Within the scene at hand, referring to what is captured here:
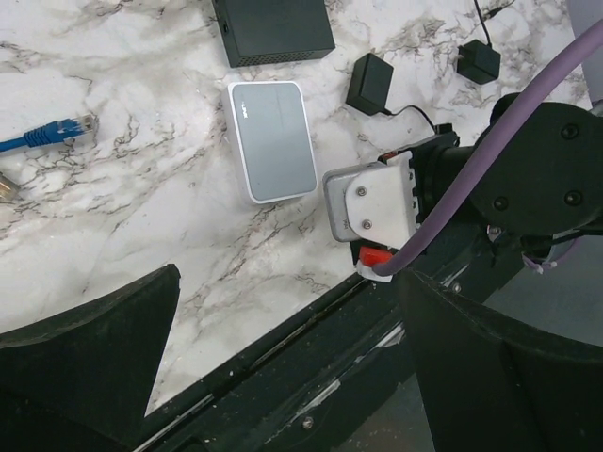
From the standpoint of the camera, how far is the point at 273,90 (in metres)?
0.321

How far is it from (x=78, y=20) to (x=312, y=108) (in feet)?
0.662

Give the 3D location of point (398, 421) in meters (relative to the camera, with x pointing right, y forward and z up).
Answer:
(0.106, 0.412, -0.215)

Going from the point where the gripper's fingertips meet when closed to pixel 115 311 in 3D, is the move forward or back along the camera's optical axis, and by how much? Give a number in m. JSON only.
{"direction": "back", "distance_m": 0.050}

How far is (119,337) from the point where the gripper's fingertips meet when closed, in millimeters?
66

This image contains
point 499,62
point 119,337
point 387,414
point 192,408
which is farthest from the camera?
point 499,62

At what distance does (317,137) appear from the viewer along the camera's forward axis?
14.45 inches

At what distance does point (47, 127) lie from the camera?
0.242 metres

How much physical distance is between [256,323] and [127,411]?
0.760 feet

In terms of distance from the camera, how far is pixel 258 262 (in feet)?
1.107

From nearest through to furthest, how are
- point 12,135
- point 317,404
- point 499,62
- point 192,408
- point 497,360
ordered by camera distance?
point 497,360 → point 12,135 → point 192,408 → point 317,404 → point 499,62

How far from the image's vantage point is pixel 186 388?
0.307 meters

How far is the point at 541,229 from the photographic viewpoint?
15.6 cm

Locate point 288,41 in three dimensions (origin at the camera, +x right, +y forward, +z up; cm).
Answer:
(-1.3, 32.4, 16.7)

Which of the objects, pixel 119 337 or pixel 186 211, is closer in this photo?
pixel 119 337

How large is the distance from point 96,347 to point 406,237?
168mm

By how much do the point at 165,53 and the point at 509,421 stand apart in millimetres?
330

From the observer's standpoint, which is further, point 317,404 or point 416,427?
point 416,427

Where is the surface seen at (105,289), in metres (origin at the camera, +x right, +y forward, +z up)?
(-0.151, 0.279, -0.045)

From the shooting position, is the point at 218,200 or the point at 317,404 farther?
the point at 317,404

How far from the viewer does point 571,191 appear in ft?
0.487

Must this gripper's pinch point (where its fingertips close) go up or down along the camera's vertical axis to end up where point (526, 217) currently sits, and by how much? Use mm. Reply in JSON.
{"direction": "up", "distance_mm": 25}

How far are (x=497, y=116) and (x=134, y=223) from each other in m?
0.257

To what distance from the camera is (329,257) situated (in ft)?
1.223

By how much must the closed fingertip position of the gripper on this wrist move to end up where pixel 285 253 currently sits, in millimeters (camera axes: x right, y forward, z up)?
(-11, 201, -3)

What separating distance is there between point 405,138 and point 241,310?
10.34 inches

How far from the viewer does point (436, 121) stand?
0.446 metres
